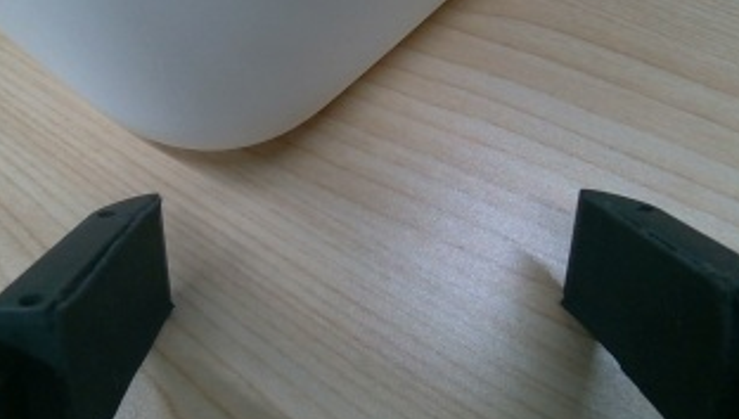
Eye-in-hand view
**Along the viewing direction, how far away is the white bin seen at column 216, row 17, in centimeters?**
Somewhere near 7.6 cm.

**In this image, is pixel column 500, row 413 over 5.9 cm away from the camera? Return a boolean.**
True

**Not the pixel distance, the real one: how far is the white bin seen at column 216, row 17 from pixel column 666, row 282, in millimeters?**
That's roughly 75 mm.

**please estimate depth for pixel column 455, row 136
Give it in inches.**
I'd say 5.0 in.

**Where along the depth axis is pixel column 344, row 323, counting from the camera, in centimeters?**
It's about 10.5 cm away.

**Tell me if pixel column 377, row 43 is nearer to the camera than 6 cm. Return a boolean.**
False

